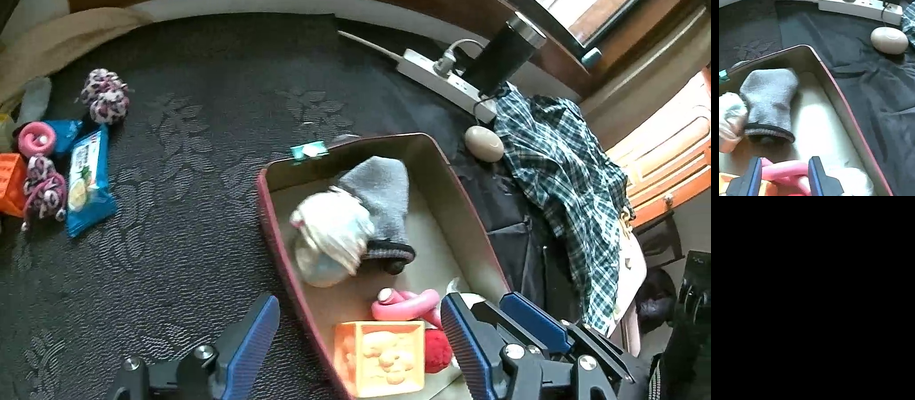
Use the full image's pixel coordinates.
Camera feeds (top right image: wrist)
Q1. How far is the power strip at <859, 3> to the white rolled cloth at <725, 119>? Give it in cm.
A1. 35.9 cm

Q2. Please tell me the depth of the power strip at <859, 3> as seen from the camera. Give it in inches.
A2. 14.9 in

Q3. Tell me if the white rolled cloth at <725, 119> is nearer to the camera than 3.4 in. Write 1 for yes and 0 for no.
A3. 0

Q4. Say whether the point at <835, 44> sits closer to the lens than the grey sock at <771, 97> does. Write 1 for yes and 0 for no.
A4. 0

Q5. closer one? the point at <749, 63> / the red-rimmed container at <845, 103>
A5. the red-rimmed container at <845, 103>

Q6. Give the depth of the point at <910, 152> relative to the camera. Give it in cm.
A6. 23.3 cm

